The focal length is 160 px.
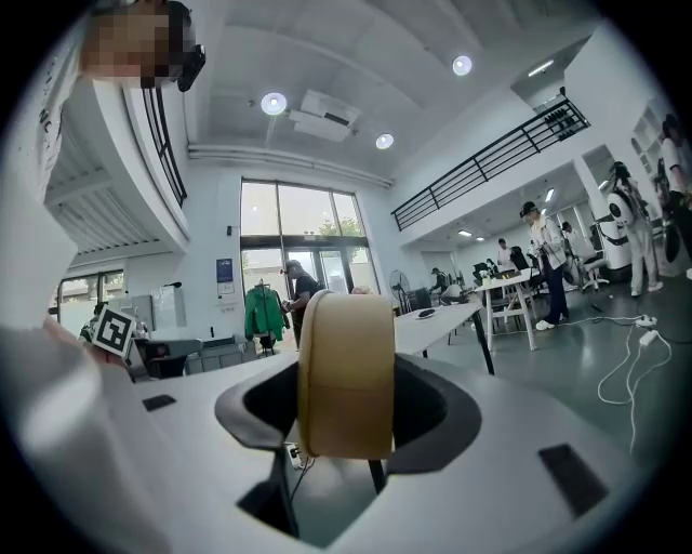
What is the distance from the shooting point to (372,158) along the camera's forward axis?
4.894 meters

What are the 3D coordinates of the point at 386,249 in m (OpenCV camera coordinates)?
(1.171, -0.699, 4.604)

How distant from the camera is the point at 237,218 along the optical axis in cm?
283.5

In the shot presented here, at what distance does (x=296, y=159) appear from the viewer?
3526 mm

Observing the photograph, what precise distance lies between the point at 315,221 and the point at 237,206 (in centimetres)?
187.2

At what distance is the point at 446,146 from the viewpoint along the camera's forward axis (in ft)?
10.832

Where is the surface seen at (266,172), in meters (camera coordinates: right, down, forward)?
(-1.927, -2.458, 3.381)

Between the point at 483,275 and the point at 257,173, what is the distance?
480.1cm

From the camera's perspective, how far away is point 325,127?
3090 millimetres

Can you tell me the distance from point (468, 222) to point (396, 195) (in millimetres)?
2432

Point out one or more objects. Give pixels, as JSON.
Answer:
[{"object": "container", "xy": [347, 368]}]

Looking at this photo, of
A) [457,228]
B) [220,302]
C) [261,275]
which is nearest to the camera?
[220,302]

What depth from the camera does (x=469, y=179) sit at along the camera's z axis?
3.077 meters

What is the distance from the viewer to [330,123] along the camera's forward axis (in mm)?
3015

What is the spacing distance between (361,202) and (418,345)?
188.89 inches

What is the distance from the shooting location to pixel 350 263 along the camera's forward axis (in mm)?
4242

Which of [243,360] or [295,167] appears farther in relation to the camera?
[295,167]

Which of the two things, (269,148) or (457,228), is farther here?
(457,228)
